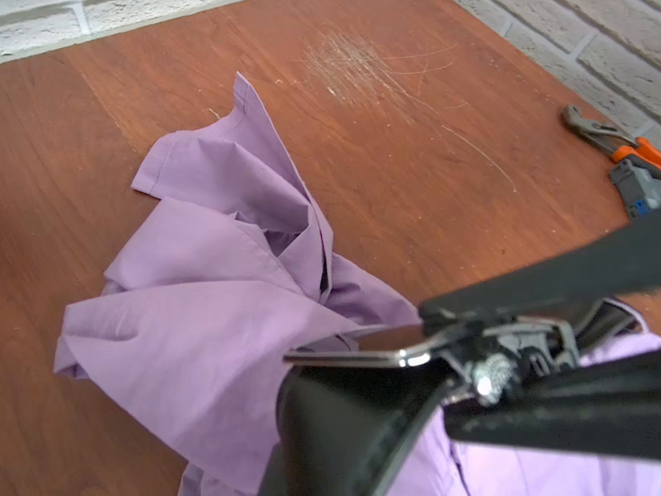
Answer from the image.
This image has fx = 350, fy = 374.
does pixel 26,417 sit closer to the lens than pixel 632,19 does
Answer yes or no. yes
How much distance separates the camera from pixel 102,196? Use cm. Along the camera's viewing axis, pixel 102,196 is 31.2 cm out.
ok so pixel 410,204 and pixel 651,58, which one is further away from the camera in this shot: Measured from the camera, the farther of pixel 410,204 and pixel 651,58 is pixel 651,58.
